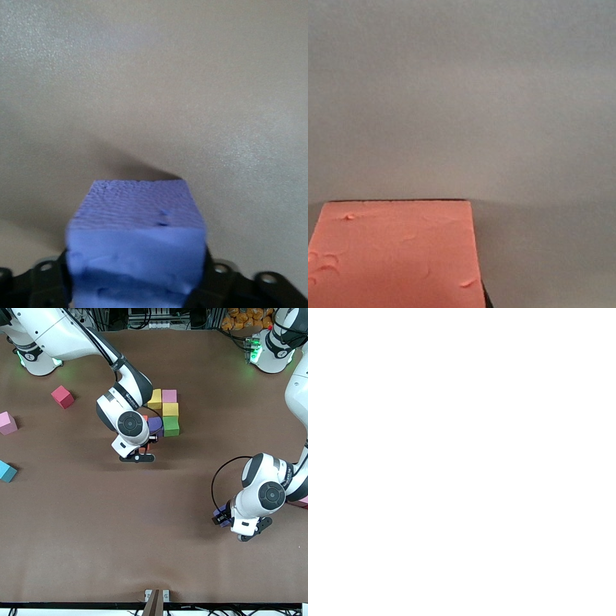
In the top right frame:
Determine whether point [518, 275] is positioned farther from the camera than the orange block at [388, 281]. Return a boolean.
true

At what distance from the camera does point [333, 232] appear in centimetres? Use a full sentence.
The scene depth at point [333, 232] is 14 cm.

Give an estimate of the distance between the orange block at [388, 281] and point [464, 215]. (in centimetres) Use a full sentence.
The real-world distance between the orange block at [388, 281] and point [464, 215] is approximately 4 cm.

